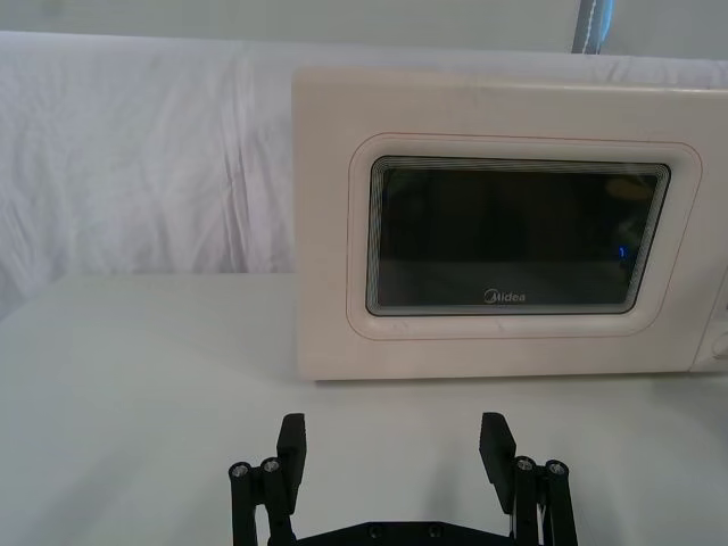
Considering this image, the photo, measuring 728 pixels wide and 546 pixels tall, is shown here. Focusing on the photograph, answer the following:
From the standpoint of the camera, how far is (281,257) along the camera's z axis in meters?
0.70

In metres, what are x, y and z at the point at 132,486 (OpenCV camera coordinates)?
(-0.158, 0.143, 0.300)

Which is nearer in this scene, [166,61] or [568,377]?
[568,377]

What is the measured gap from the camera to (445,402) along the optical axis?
38.1 cm

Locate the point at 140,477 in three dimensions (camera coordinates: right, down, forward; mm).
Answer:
(-156, 140, 307)

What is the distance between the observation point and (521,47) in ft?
2.79

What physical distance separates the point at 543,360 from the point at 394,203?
195 mm

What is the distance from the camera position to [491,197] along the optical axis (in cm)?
33.0

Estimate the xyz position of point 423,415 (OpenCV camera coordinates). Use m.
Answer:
(0.046, 0.115, 0.366)

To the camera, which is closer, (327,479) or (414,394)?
(327,479)

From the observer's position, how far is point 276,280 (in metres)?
0.62

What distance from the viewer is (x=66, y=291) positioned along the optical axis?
1.854ft

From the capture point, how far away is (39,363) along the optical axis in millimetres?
425

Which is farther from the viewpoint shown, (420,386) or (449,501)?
(420,386)

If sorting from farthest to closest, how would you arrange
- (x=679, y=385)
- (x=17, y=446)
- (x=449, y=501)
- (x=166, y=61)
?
(x=166, y=61), (x=679, y=385), (x=17, y=446), (x=449, y=501)

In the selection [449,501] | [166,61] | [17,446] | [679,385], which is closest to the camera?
[449,501]

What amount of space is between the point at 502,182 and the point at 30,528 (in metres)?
0.38

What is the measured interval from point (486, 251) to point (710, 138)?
0.18 metres

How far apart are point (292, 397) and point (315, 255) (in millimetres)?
137

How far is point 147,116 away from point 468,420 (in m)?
0.56

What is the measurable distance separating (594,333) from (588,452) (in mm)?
101

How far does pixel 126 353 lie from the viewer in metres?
0.45

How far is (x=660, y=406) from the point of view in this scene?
37.9 cm
